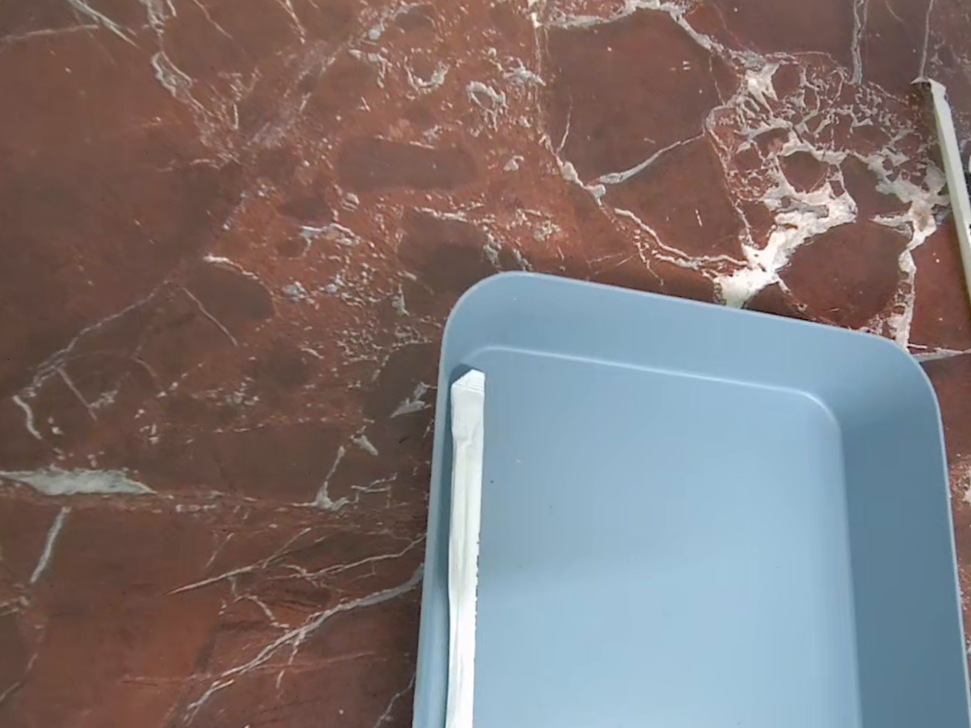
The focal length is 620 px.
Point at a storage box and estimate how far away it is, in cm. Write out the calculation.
Position in the image: (663, 552)
Edge pixels: (420, 627), (966, 665)
Apparent size = sqrt((966 - 420)**2 + (665 - 627)**2) = 547 px
Actual size ~ 18.6 cm
Depth = focal length * actual size / apparent size = 620 * 18.6 / 547 = 21.1 cm
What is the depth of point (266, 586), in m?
0.195
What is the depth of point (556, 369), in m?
0.233
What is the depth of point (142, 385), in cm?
19.9
